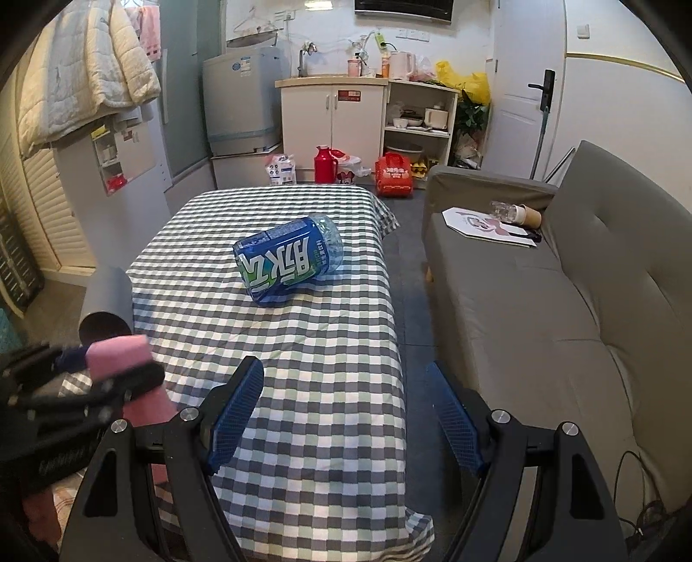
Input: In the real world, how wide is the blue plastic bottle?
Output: 6.4cm.
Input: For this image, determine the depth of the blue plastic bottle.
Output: 25.5cm.
